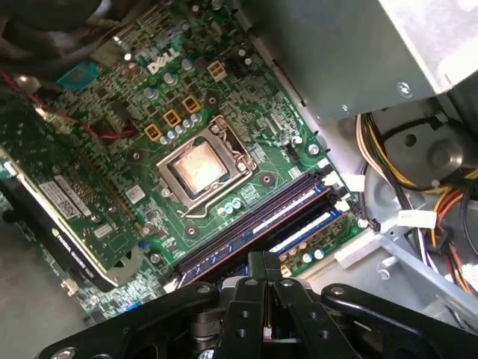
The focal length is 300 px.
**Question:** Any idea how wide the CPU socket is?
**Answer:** 6.7 centimeters

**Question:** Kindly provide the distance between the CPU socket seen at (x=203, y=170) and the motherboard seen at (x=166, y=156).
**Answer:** 3.1 centimeters

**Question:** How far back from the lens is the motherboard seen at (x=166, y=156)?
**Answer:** 23.1 centimeters

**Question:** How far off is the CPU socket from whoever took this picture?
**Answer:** 23.0 centimeters

